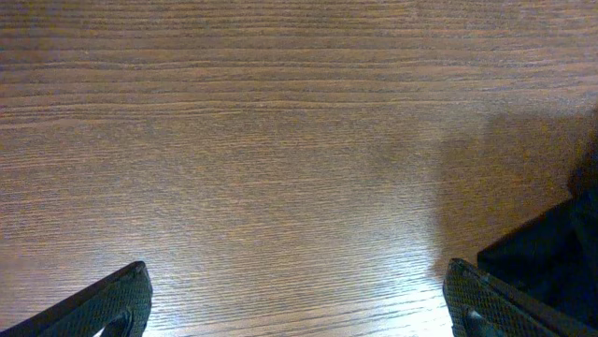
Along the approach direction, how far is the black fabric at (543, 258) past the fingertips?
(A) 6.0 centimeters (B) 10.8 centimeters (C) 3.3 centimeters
B

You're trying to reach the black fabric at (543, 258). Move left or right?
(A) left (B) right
B

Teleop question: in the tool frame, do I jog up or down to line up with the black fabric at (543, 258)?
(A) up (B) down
B

